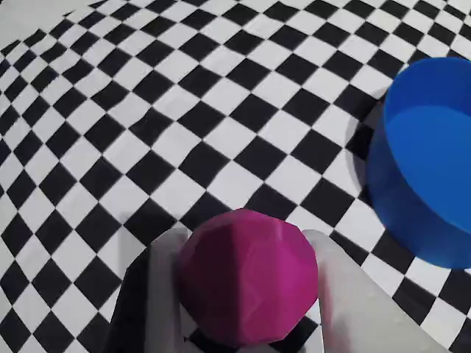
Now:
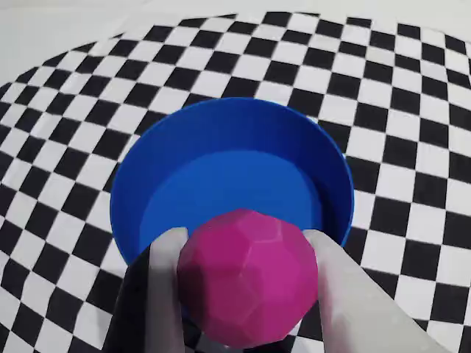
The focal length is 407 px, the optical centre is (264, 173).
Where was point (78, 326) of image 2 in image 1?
hidden
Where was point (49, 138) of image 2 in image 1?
[269, 39]
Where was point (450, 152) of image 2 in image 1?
out of view
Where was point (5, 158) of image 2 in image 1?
[207, 43]
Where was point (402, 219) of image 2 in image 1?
out of view
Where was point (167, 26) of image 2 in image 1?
out of view
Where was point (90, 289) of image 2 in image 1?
[306, 194]
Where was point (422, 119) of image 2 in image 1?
out of view
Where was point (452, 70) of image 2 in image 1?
out of view
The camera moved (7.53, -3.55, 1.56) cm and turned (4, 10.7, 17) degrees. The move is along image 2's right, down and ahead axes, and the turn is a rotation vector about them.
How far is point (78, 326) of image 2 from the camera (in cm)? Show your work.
In image 1: hidden, so can't triangulate
Depth ≈ 16.5 cm
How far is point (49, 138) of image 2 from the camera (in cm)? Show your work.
In image 1: (269, 39)
Lens distortion: too large to triangulate
Depth ≈ 22.7 cm
